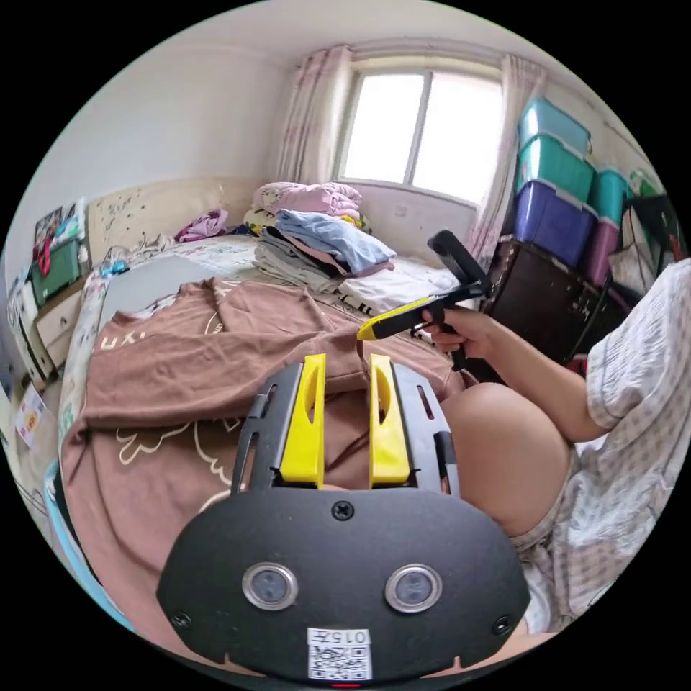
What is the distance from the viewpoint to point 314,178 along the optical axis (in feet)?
5.321

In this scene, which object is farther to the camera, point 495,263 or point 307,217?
point 495,263

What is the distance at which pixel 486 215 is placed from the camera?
1062 mm

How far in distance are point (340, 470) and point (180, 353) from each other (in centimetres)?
35.5

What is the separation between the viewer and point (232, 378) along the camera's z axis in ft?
0.943

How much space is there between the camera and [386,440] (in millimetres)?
71

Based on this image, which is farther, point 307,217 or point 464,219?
point 464,219

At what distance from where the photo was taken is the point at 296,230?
66.2cm

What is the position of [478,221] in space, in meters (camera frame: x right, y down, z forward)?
(0.990, -0.987, 1.146)

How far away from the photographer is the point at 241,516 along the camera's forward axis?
40mm

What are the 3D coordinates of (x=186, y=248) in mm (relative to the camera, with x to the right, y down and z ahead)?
(-1236, -790, 1131)

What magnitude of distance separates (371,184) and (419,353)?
2066 millimetres

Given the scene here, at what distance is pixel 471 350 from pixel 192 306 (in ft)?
2.114

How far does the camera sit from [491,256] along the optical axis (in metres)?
1.135

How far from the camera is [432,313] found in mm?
236

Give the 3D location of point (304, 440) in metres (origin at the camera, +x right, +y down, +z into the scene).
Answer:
(-0.016, 0.033, 0.070)

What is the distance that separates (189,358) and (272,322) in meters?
0.190

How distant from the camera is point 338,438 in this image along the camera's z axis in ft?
0.747

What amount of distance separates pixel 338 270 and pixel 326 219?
0.235 m

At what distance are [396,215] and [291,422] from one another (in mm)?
2071

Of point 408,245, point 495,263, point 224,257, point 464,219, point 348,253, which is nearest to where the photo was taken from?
point 348,253

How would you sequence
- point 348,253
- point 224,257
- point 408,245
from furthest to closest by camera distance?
point 408,245 → point 224,257 → point 348,253

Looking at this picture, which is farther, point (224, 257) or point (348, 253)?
point (224, 257)
